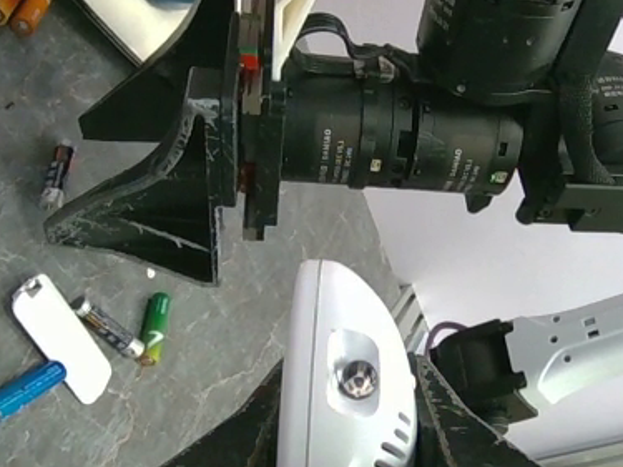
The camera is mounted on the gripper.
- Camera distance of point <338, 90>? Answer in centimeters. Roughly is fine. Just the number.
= 27
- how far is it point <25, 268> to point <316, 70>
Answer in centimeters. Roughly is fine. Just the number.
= 15
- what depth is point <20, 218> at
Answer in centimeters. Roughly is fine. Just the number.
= 30
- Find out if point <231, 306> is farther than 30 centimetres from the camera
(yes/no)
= yes
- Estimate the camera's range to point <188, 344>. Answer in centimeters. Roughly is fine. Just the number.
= 38
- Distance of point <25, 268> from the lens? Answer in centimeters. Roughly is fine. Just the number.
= 30
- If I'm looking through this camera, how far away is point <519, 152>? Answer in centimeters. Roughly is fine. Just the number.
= 28
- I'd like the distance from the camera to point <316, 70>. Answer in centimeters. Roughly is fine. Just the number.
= 28
